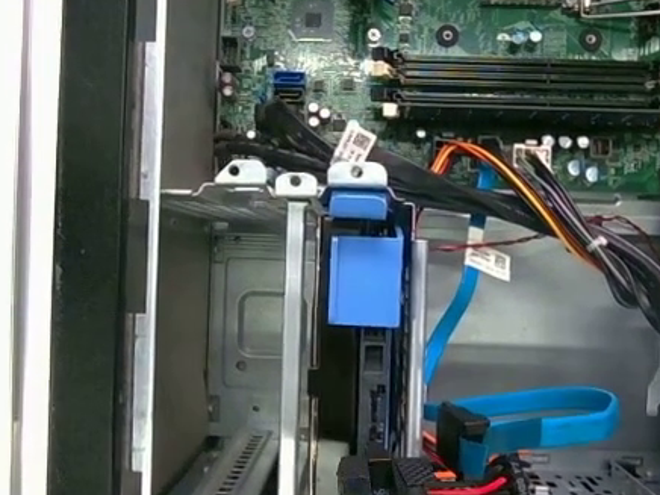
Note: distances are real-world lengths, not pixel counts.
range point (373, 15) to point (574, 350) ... 0.214 metres
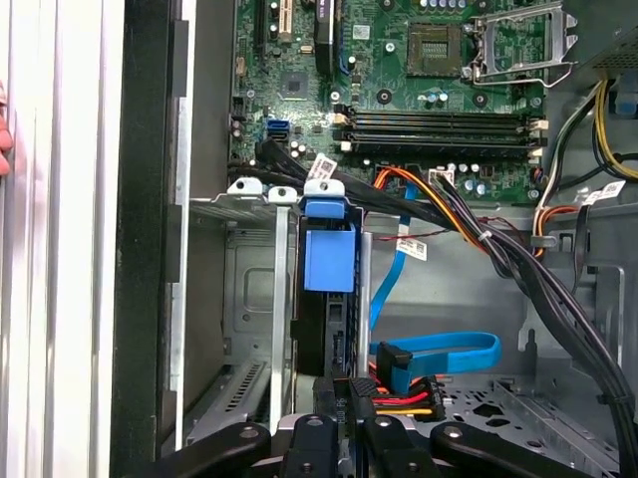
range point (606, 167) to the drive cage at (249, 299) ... 0.287 metres
